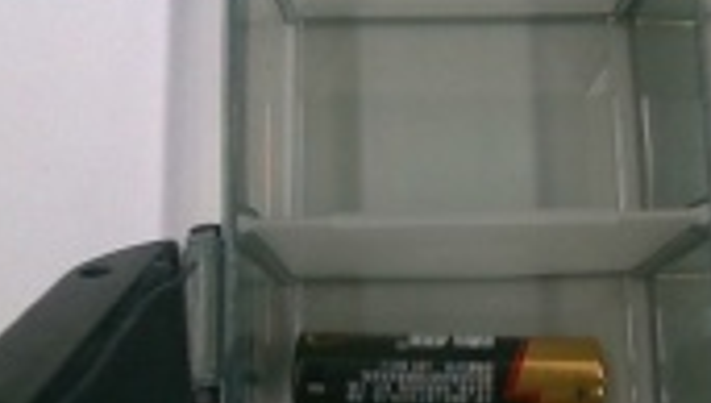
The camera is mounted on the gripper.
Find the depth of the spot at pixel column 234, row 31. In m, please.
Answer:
~0.128 meters
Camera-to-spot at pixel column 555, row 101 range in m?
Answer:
~0.164 meters
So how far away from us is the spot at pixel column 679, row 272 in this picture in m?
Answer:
~0.131 meters
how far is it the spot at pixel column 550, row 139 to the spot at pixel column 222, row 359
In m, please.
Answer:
~0.076 meters
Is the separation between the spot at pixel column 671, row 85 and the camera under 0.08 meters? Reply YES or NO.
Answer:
NO
